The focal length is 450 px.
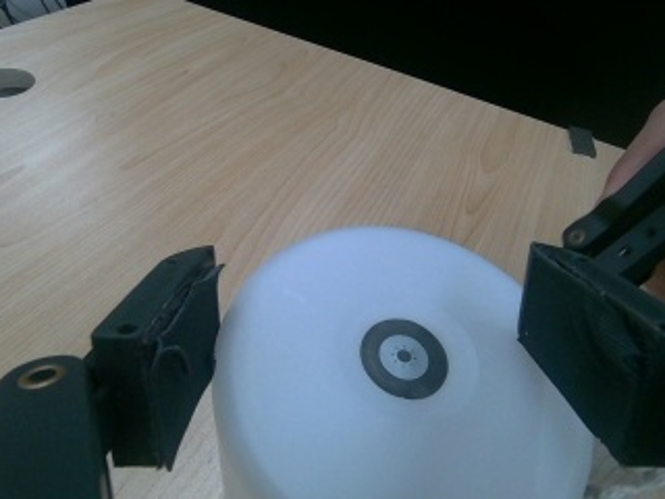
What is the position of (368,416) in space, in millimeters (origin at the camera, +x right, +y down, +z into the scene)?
(7, 32, 87)

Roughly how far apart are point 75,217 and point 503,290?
257mm

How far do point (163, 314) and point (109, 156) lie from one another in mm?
284

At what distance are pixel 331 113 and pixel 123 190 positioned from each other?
0.19 metres

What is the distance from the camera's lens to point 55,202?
0.894ft

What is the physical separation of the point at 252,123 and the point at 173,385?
1.049ft

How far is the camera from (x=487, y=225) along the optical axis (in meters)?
0.32

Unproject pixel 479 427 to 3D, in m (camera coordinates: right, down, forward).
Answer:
(0.025, 0.031, 0.078)

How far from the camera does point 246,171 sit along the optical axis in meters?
0.32

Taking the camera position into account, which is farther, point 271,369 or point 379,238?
point 379,238

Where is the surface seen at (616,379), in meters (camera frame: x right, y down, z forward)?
(0.043, 0.020, 0.069)

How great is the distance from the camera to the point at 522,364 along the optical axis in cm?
8.8

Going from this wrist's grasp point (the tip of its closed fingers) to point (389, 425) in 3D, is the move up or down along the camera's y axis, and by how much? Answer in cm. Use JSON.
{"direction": "down", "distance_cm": 2.6}

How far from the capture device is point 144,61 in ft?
1.33

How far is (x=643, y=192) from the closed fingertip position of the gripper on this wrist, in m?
0.11

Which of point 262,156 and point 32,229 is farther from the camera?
point 262,156

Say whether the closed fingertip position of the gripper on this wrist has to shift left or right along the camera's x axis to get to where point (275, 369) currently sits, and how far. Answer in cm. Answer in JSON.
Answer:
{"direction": "left", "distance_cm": 1.9}

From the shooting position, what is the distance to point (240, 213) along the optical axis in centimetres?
29.1

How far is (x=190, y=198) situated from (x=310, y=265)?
0.22m

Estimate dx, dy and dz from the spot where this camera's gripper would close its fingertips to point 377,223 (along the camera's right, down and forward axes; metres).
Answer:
(0.022, -0.024, 0.191)

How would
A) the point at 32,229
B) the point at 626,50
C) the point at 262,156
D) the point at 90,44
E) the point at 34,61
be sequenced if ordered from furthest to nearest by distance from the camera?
the point at 626,50, the point at 90,44, the point at 34,61, the point at 262,156, the point at 32,229

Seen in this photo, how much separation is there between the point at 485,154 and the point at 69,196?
0.32 meters

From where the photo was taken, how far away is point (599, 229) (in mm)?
159

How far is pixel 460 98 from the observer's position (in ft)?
1.46

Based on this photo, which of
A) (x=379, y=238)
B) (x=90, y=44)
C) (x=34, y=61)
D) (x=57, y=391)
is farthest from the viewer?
(x=90, y=44)

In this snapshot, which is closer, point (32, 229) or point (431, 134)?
point (32, 229)

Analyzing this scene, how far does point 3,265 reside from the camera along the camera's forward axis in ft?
0.78
